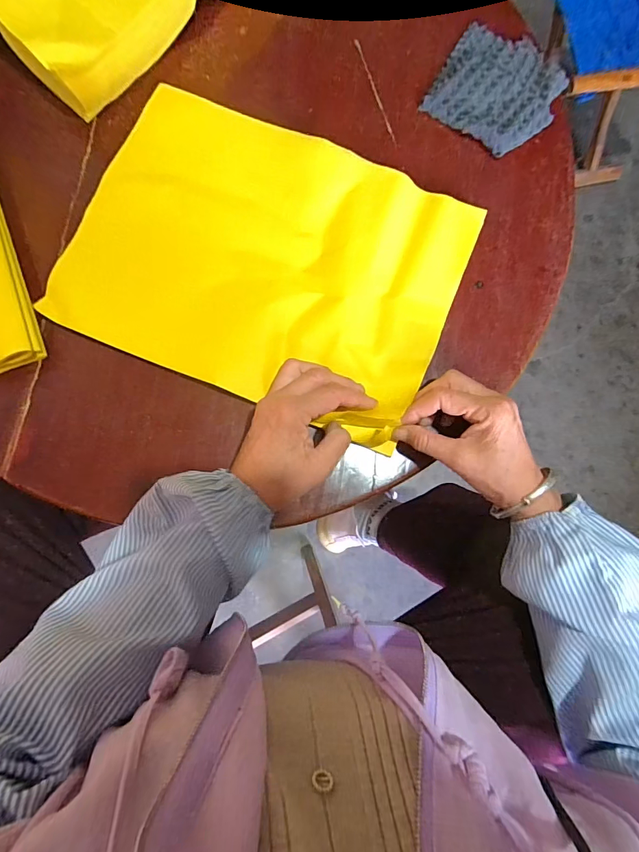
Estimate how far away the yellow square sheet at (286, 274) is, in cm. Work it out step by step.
Opposite edges: (95, 194), (443, 331)
True span ≈ 36.1 cm
Span in pixels = √((443 - 95)² + (331 - 194)²) = 374 px
Focal length ≈ 400 px
Depth = focal length · true span / span in pixels = 400 · 36.1 / 374 = 38.6 cm
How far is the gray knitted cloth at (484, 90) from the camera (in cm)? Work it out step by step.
Opposite edges: (447, 57), (551, 122)
True span ≈ 13.1 cm
Span in pixels = √((551 - 447)² + (122 - 57)²) = 123 px
Depth = focal length · true span / span in pixels = 400 · 13.1 / 123 = 42.6 cm
